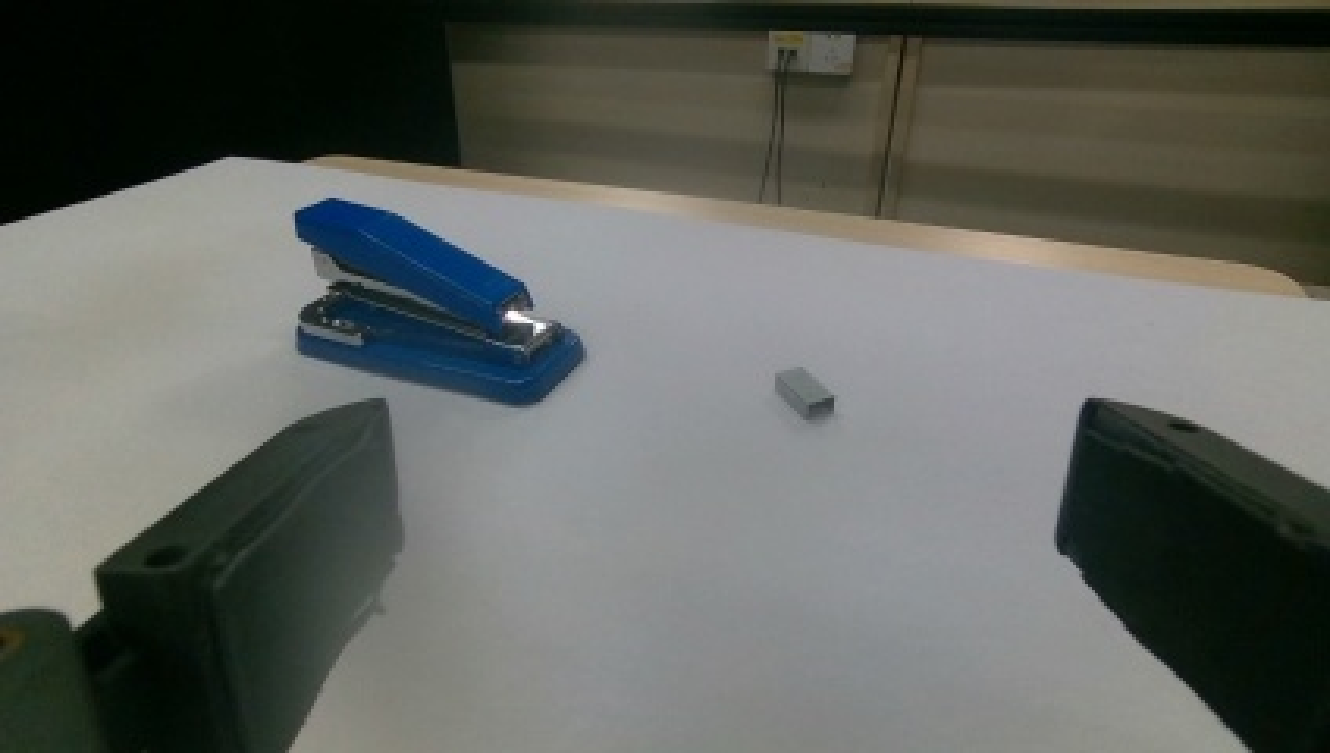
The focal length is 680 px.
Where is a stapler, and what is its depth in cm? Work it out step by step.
Location: (421, 318)
Opposite edges: (416, 378), (450, 241)
Apparent span = sqrt((450 - 416)^2 + (378 - 241)^2) = 141 px
True span ≈ 6.0 cm
Depth = focal length * true span / apparent span = 680 * 6.0 / 141 = 28.9 cm
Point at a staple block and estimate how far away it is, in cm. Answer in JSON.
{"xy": [810, 400], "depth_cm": 26.0}
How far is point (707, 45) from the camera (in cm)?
138.7
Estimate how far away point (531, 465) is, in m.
0.243
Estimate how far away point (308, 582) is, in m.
0.069
